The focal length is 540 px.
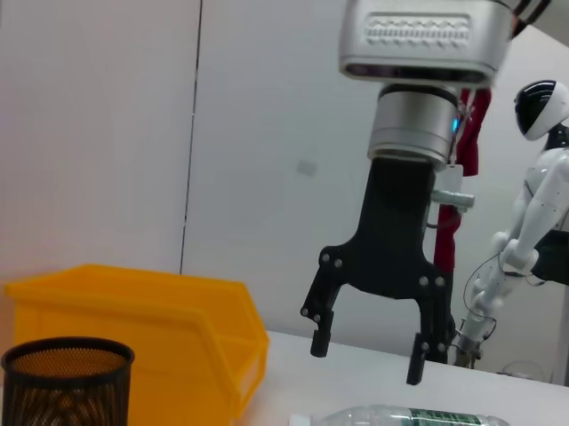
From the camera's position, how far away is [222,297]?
57.2 centimetres

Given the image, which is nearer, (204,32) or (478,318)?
(204,32)

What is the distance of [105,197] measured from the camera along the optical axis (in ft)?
2.22

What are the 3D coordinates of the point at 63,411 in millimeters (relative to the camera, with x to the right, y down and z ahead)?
(-128, 117, 325)

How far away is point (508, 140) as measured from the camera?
2381mm

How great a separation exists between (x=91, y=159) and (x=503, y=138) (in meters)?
2.13

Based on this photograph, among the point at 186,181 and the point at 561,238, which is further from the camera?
the point at 561,238

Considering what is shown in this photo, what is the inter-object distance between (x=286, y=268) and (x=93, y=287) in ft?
1.09

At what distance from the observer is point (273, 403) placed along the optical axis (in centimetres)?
56.2

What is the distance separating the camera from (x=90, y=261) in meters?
0.66

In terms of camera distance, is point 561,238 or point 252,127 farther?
point 561,238

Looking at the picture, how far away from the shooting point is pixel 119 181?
70.4 cm

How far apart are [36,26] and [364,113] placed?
466 millimetres

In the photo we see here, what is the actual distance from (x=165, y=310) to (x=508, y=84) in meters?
2.29

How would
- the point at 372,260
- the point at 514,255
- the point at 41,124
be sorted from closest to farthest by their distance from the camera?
the point at 372,260 < the point at 41,124 < the point at 514,255

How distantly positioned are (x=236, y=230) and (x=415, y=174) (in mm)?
567

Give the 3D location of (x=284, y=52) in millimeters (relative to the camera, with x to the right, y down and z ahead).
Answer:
(10, -253, 844)

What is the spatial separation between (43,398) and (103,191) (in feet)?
1.26

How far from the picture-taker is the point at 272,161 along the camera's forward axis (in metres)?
0.85

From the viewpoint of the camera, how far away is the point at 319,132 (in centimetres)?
83.6

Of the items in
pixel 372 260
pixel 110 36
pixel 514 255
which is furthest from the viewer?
pixel 514 255

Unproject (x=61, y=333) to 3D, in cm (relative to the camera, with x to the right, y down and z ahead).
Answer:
(-18.7, 10.2, 47.1)

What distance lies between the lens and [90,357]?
39.5 cm
